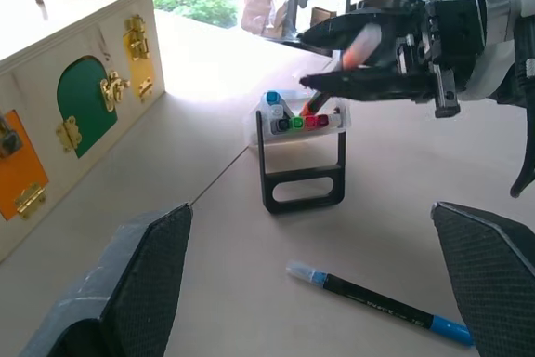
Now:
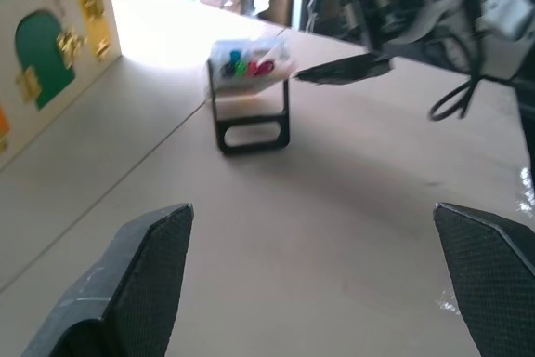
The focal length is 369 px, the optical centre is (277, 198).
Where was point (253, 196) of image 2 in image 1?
[302, 262]
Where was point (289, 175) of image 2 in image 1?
[342, 235]
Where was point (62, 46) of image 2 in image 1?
[105, 91]
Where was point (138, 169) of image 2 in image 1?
hidden
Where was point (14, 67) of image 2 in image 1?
[55, 118]
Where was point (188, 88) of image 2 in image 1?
[232, 130]
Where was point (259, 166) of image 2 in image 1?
[309, 225]
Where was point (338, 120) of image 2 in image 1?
[394, 168]
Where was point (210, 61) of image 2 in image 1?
[259, 112]
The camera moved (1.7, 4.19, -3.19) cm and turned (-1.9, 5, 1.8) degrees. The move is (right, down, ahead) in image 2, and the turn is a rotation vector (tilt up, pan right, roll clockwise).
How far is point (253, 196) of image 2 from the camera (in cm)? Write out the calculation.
Same point in image 1: (302, 262)
Lens distortion: small
With the camera's turn undone = (302, 262) rotated by (1.9, -5, -1.8) degrees = (272, 249)
Shift in y = 249 − 196 = 53 px
Pixels from centre = 249 − 198 = 51 px
Depth = (focal length × move down − pixels from centre × move ahead) ÷ shift = (369 × 4.19 − 51 × (-3.19)) ÷ 53 = (1546.11 − (-162.69)) ÷ 53 = 1708.8 ÷ 53 = 32.2 cm
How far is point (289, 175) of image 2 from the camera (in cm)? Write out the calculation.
Same point in image 1: (342, 235)
Lens distortion: small
With the camera's turn undone = (342, 235) rotated by (1.9, -5, -1.8) degrees = (310, 221)
Shift in y = 221 − 175 = 46 px
Pixels from centre = 221 − 198 = 23 px
Depth = (focal length × move down − pixels from centre × move ahead) ÷ shift = (369 × 4.19 − 23 × (-3.19)) ÷ 46 = (1546.11 − (-73.37)) ÷ 46 = 1619.48 ÷ 46 = 35.2 cm
